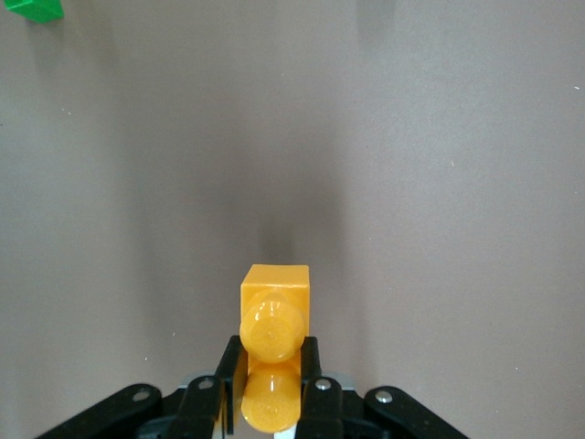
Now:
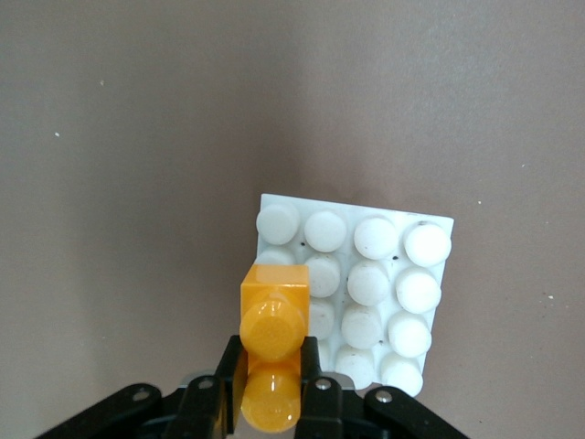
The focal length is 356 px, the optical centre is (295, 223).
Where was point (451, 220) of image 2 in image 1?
hidden
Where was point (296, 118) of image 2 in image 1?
hidden
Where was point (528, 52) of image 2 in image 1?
[414, 335]
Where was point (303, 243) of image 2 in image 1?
hidden
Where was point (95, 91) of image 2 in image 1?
[171, 336]
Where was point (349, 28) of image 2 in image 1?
[318, 316]
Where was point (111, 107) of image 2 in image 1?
[182, 344]
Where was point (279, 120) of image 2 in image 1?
hidden
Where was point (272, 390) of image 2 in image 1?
moved
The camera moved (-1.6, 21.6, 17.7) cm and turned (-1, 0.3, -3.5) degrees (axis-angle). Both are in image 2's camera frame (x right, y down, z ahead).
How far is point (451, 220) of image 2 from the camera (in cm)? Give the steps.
In image 1: hidden, so can't triangulate
Estimated depth ≈ 22.3 cm
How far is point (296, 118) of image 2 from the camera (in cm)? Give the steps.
In image 1: hidden, so can't triangulate
Estimated depth ≈ 23.2 cm
